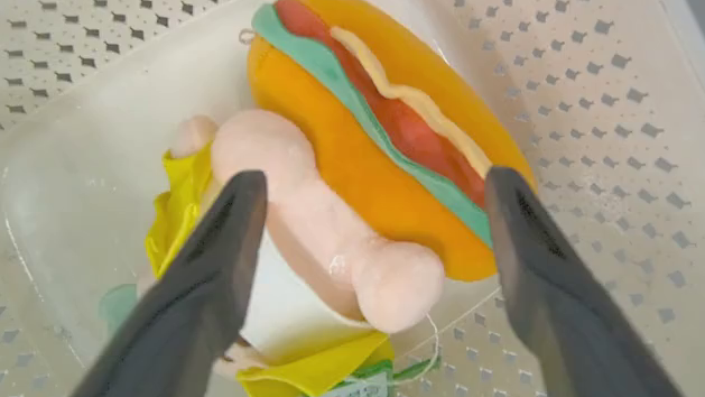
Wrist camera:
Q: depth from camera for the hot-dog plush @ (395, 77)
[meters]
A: 0.188 meters.
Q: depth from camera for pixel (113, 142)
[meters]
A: 0.271 meters.
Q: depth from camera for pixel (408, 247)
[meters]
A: 0.196 meters.
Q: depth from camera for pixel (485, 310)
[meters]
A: 0.261 meters.
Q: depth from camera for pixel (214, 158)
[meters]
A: 0.198 meters.
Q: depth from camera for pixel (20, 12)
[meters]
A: 0.198 meters.
